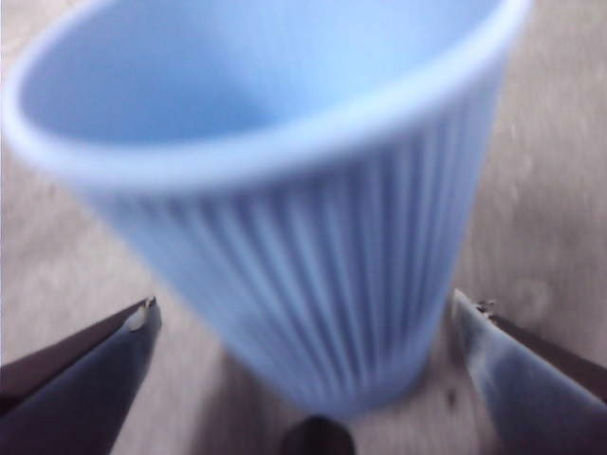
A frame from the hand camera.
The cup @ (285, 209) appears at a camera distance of 5 centimeters.
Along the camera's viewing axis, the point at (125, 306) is 18 centimeters out.
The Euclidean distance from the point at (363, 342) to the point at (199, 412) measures 8 centimeters.
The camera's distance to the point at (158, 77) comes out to 10 centimeters.
